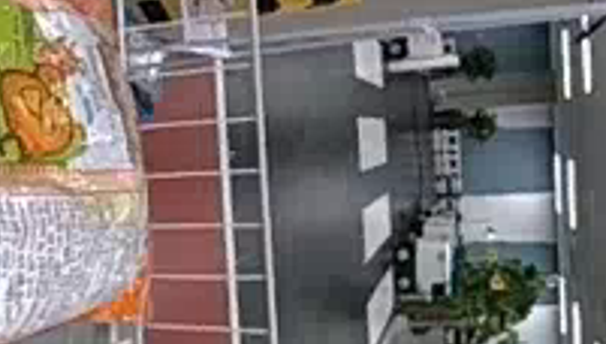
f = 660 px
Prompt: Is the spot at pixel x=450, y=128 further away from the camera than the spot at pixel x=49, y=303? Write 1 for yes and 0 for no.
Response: 1

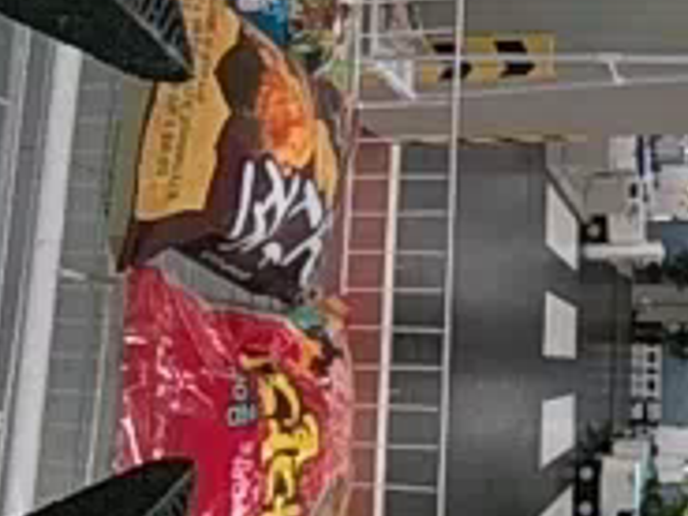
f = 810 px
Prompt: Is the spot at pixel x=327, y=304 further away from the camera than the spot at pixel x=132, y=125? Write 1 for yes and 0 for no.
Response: 1

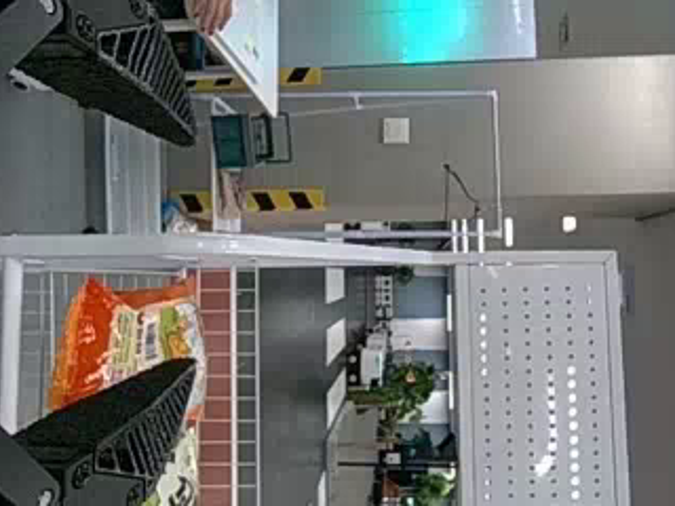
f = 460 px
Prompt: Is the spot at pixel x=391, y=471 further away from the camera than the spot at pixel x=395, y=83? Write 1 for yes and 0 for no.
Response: 1

